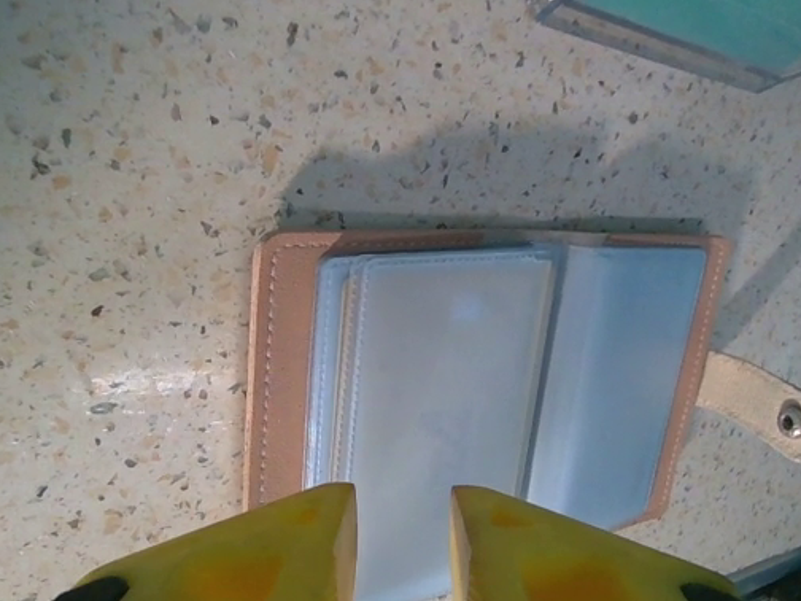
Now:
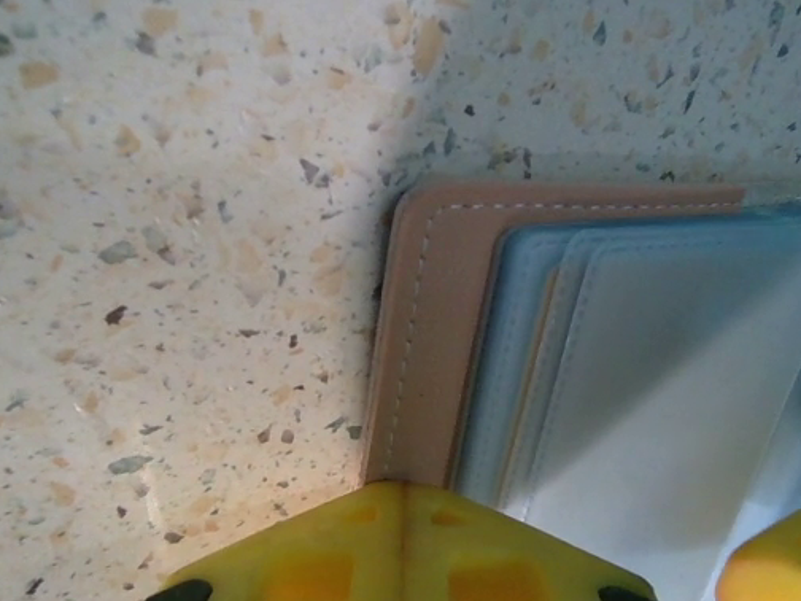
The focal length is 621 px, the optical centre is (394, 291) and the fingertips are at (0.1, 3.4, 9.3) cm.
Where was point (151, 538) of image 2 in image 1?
[116, 462]
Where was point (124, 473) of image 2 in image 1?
[100, 413]
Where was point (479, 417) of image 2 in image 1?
[316, 384]
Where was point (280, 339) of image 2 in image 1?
[194, 328]
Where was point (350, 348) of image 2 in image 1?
[240, 335]
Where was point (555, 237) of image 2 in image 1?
[345, 261]
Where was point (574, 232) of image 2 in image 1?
[358, 258]
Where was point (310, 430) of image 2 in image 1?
[218, 390]
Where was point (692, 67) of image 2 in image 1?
[442, 161]
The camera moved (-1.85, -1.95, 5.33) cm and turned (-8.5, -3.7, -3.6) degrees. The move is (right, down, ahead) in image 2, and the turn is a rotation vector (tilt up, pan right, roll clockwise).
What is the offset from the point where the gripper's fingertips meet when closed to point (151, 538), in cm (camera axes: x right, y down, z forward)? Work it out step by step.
Same point in image 1: (116, 462)
Lens distortion: small
With the camera's turn undone = (116, 462) rotated by (8.5, 3.7, 3.6) degrees = (163, 348)
Shift in y = 348 - 538 = -190 px
Pixels from centre = 348 - 291 = 57 px
Depth = (focal length × move down - pixels from centre × move ahead) / shift = (621 × (-1.95) - 57 × 5.33) / (-190) = (-1210.95 - 303.81) / (-190) = -1514.76 / (-190) = 8.0 cm
Right of the camera = (x - centre x) × depth / focal length = (151 - 394) × 8.0 / 621 = -3.1 cm
Down from the camera = (y - centre y) × depth / focal length = (538 - 291) × 8.0 / 621 = 3.2 cm
From the fingertips = (right, down, depth) - fingertips = (-3.1, 3.2, 8.0) - (0.1, 3.4, 9.3) = (-3.2, -0.2, -1.3) cm
Would the fingertips close on that exact spot? maybe
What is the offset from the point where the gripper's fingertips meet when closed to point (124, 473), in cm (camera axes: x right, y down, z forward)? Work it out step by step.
Same point in image 1: (100, 413)
Lens distortion: small
With the camera's turn undone = (100, 413) rotated by (8.5, 3.7, 3.6) degrees = (148, 301)
Shift in y = 301 - 473 = -172 px
Pixels from centre = 301 - 291 = 10 px
Depth = (focal length × move down - pixels from centre × move ahead) / shift = (621 × (-1.95) - 10 × 5.33) / (-172) = (-1210.95 - 53.3) / (-172) = -1264.25 / (-172) = 7.4 cm
Right of the camera = (x - centre x) × depth / focal length = (124 - 394) × 7.4 / 621 = -3.2 cm
Down from the camera = (y - centre y) × depth / focal length = (473 - 291) × 7.4 / 621 = 2.2 cm
From the fingertips = (right, down, depth) - fingertips = (-3.2, 2.2, 7.4) - (0.1, 3.4, 9.3) = (-3.3, -1.2, -1.9) cm
Would the fingertips close on that exact spot? no
